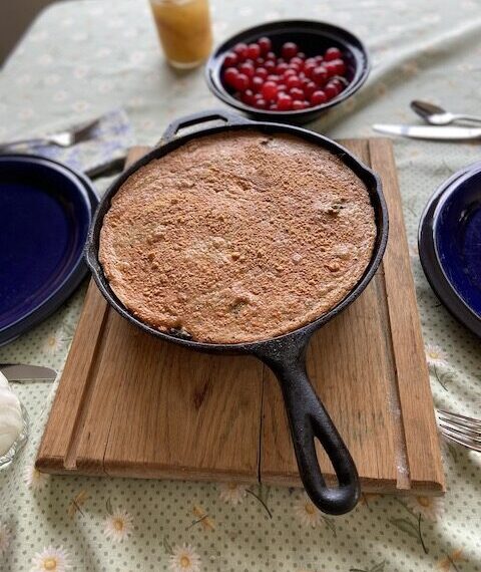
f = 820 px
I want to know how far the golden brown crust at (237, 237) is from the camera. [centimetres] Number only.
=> 82.6
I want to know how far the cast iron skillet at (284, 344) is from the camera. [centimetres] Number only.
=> 71.0
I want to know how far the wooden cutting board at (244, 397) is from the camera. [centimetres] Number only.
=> 77.8
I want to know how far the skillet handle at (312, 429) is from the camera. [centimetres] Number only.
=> 67.7
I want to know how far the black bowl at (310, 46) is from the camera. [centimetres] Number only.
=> 110.5
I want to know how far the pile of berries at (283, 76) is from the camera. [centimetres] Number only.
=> 104.7
